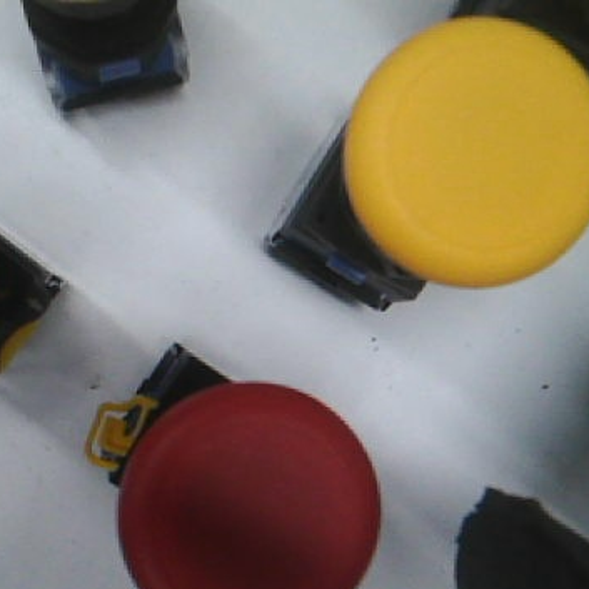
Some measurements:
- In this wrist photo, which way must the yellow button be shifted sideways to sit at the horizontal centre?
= left
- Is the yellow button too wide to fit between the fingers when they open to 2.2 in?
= no
